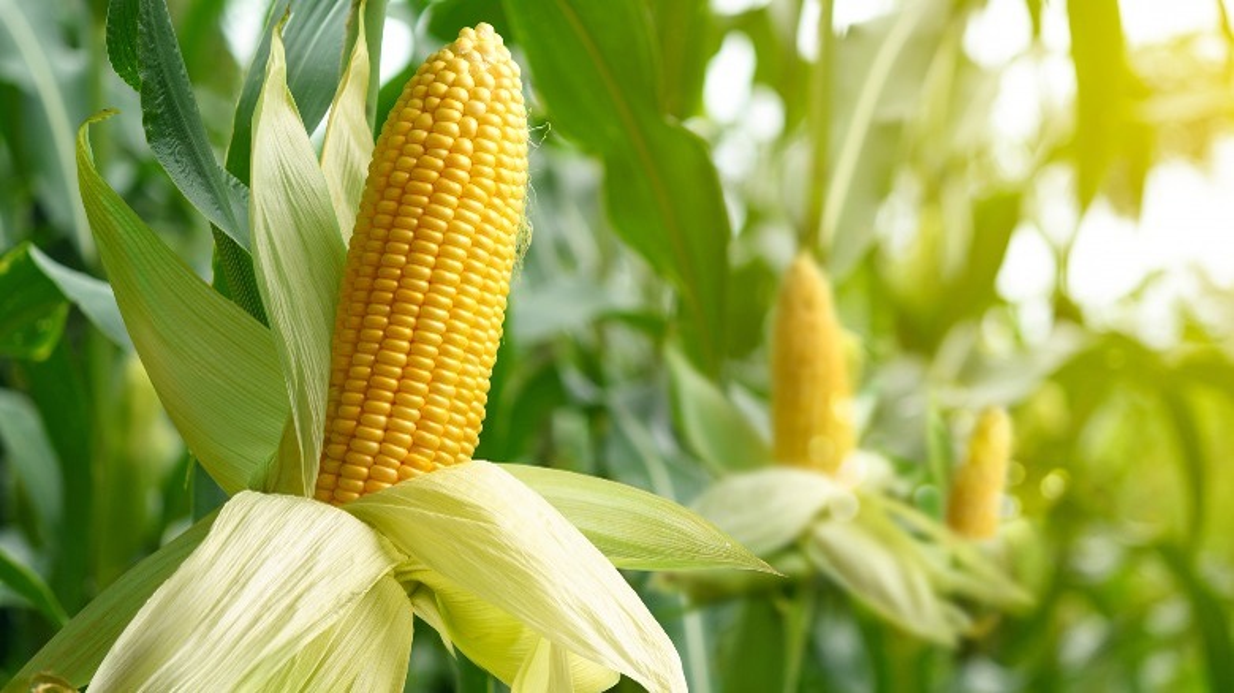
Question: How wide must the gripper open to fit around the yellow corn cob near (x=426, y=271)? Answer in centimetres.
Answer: 4.9 centimetres.

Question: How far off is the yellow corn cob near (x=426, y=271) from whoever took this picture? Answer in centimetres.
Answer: 48.5 centimetres.

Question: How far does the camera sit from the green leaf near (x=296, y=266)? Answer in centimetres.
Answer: 47.9 centimetres.

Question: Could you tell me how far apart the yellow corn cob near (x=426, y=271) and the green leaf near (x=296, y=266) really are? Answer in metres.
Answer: 0.039 metres.

